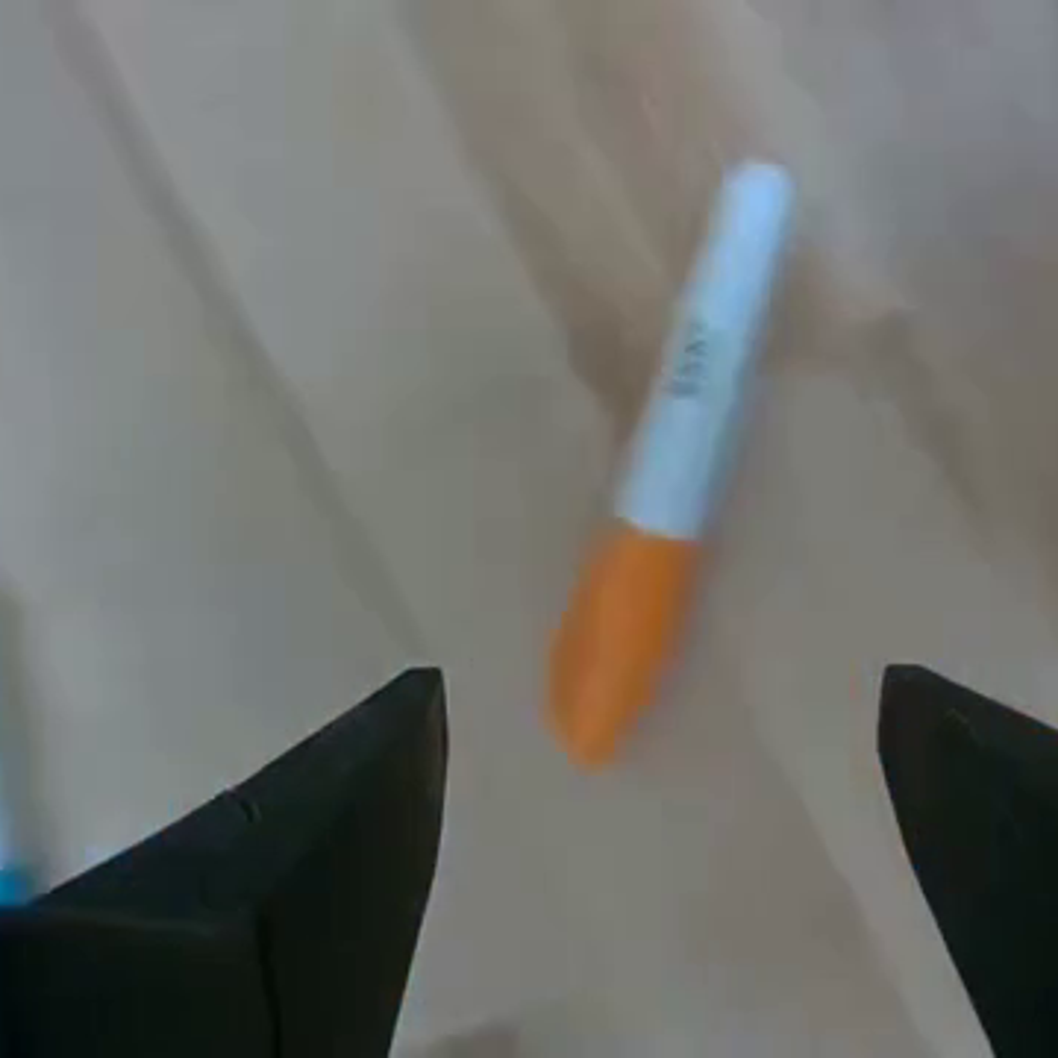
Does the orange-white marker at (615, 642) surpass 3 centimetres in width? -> no
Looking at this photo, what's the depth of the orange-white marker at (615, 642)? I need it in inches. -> Approximately 5.6 inches.
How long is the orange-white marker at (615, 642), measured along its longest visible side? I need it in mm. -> My estimate is 89 millimetres.
